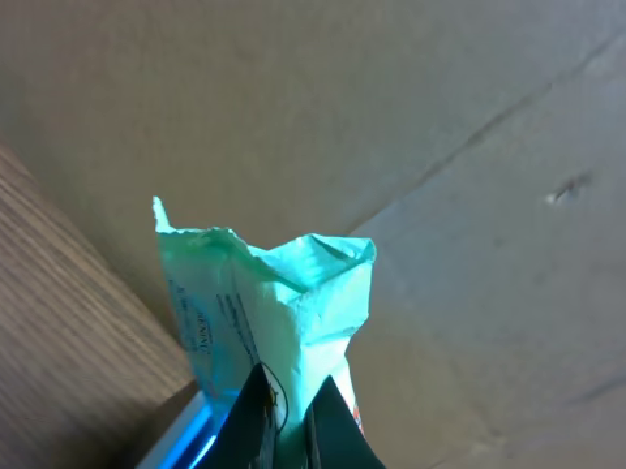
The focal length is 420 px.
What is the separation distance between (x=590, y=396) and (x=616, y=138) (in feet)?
0.431

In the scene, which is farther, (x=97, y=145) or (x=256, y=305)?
(x=97, y=145)

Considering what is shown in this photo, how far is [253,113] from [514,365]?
0.193 meters

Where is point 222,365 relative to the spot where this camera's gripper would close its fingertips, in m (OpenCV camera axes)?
(-0.019, -0.002, 0.008)

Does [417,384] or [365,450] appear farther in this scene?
[417,384]

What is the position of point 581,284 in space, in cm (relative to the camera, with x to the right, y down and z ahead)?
(13.0, 2.4, 20.9)

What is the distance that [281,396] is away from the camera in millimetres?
79

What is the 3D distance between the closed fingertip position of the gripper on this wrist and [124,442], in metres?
0.140

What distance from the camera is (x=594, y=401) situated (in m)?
0.224

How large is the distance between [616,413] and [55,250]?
1.007 feet

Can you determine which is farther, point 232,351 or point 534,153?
point 534,153

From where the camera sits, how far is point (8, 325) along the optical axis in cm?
18.1

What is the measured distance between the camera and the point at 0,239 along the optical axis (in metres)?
0.201

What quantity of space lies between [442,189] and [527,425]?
140 millimetres

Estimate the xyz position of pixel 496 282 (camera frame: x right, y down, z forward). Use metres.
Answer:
(0.093, 0.024, 0.219)

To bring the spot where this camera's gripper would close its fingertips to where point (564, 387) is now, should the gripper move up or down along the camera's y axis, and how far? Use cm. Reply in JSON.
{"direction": "down", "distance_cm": 4.6}

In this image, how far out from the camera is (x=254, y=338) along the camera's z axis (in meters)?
0.087

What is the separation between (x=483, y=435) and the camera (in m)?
0.244

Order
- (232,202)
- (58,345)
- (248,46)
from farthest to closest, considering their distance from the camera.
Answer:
(232,202), (248,46), (58,345)

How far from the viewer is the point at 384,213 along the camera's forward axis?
0.222 metres

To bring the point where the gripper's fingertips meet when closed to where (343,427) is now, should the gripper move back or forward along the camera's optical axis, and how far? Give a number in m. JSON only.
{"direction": "back", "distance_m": 0.030}

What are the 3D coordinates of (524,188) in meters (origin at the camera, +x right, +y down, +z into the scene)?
(0.100, -0.022, 0.203)

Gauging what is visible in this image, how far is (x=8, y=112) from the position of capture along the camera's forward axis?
25.1 cm

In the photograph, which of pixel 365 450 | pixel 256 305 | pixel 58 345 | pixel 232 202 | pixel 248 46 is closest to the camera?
pixel 365 450

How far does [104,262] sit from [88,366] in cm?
6.8

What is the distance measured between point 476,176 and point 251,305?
15.8cm

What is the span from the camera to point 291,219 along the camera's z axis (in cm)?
23.4
